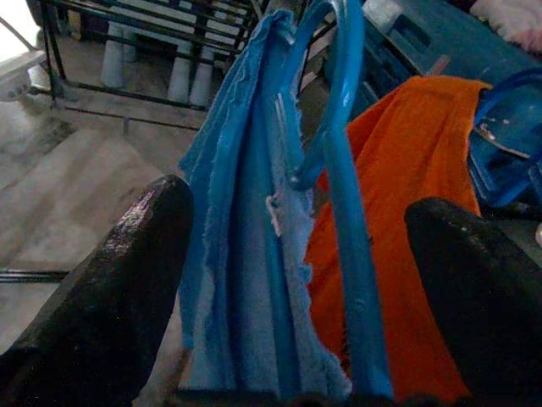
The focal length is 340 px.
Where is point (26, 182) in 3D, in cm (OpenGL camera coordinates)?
(-63.1, 4.4, -88.8)

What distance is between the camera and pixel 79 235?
847mm

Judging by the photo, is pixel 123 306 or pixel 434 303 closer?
pixel 123 306

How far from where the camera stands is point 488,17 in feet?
2.09

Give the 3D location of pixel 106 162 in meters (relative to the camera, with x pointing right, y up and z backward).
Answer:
(-0.487, 0.110, -1.017)

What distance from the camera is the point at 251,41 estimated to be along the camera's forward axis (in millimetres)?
166

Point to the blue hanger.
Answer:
[339, 170]

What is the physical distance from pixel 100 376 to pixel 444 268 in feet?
0.26

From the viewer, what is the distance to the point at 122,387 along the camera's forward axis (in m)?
0.07

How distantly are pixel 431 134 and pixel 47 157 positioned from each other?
1001 mm

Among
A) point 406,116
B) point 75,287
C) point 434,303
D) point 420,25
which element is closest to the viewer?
point 75,287

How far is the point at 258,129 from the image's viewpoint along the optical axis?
0.16m

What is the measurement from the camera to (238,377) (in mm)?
121

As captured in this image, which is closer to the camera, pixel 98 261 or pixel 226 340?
pixel 98 261

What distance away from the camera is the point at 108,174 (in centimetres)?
99.3

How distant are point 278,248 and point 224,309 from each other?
48mm

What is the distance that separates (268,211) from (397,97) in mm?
316

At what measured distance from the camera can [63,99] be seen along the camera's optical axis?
112.5 cm
